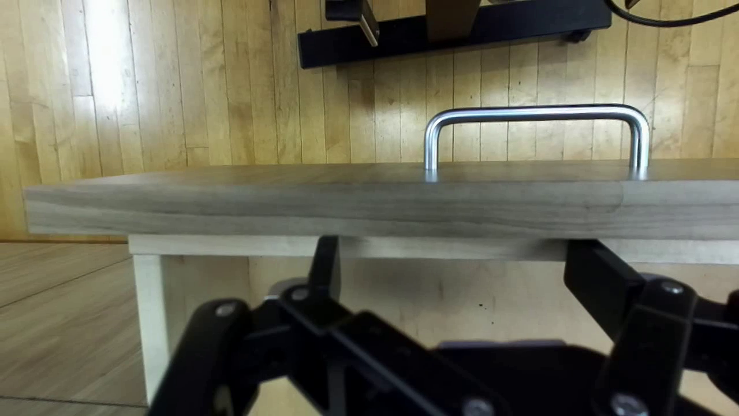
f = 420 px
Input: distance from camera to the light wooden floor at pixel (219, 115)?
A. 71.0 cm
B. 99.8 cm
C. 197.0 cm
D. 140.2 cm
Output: B
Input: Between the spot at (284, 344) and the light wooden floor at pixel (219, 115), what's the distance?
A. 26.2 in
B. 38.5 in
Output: B
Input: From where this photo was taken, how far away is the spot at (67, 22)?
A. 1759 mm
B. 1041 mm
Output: B
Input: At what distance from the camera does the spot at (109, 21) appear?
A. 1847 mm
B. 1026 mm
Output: B
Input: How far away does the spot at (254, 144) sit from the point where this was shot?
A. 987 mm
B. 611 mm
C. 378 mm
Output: A
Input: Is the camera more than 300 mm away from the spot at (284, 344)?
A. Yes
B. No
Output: B
